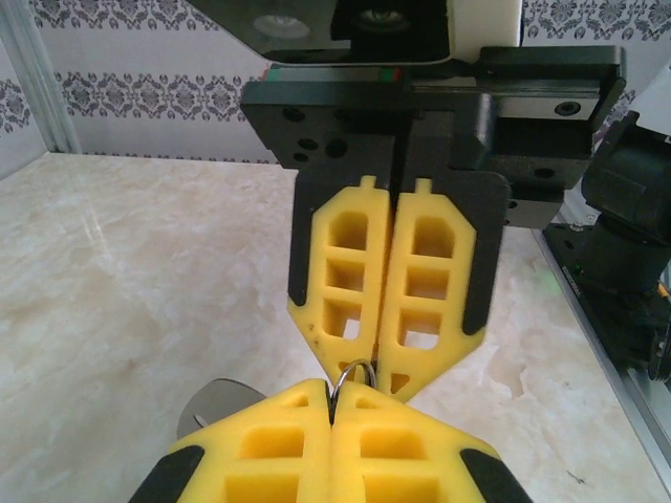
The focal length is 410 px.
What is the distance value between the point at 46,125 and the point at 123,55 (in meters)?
0.19

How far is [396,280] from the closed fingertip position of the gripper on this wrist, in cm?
3.4

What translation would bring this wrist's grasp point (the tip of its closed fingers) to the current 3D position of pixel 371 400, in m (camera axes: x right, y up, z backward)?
(0.008, 0.005, 0.012)

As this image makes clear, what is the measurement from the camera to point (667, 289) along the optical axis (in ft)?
1.21

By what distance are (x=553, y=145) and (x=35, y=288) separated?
1.443 ft

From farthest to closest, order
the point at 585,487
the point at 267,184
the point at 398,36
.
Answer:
the point at 267,184, the point at 585,487, the point at 398,36

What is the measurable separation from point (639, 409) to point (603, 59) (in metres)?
0.29

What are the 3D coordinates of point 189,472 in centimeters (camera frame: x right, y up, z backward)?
(-2.0, -3.1, -5.8)

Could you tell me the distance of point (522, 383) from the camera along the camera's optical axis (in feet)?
0.99

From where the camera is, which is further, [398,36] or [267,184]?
[267,184]

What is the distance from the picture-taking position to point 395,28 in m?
0.09

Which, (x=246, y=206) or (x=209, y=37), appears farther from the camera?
(x=209, y=37)

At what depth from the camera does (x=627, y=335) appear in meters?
0.33

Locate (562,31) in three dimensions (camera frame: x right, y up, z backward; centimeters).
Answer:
(31.0, 29.5, -54.0)

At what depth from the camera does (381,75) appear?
11.0cm

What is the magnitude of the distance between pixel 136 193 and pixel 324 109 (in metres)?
0.50

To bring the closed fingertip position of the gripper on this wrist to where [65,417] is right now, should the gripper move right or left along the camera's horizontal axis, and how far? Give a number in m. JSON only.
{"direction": "left", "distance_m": 0.180}

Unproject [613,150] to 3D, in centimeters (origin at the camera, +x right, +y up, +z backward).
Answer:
(22.2, 8.2, -31.8)

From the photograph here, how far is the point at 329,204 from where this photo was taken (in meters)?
0.11

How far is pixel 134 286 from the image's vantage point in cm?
39.0

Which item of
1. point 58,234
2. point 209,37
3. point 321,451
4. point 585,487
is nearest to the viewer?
point 321,451

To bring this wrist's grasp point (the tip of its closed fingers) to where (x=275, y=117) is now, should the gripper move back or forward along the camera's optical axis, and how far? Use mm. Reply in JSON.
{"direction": "forward", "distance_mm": 27}

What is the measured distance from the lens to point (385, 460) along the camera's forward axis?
62 mm

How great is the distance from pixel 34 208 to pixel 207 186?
212mm

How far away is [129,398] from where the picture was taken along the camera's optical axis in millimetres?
290

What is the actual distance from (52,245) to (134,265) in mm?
109

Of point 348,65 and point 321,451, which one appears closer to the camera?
point 321,451
